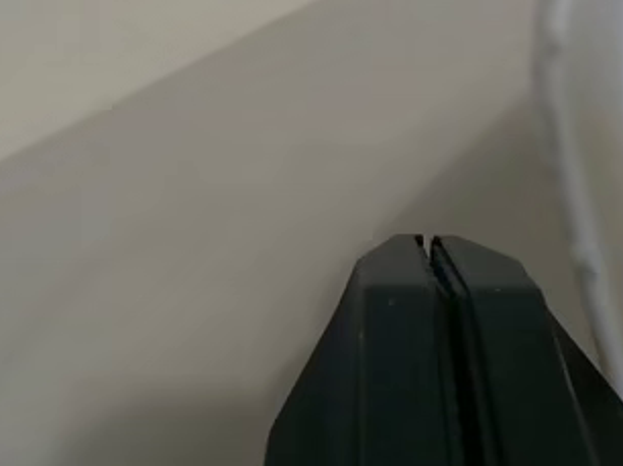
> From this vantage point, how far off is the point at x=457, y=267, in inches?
3 in
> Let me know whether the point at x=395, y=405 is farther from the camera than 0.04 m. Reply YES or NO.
YES
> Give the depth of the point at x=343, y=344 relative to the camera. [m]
0.07 m
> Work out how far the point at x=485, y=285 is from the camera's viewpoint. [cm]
7 cm
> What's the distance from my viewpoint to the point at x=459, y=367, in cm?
7 cm
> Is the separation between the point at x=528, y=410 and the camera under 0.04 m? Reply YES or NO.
NO
